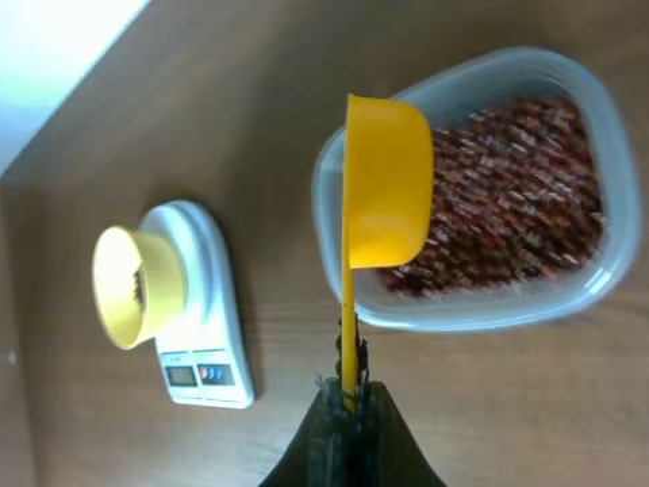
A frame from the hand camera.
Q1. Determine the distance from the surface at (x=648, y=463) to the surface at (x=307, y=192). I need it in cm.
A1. 29 cm

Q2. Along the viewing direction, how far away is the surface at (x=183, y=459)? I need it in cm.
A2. 56 cm

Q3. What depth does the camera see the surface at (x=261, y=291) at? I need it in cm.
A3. 43 cm

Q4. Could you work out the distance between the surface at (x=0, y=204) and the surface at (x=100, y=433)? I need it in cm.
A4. 67 cm

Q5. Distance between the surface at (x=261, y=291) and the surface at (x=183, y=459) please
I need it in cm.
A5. 28 cm

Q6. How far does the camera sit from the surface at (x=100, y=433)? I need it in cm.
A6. 75 cm

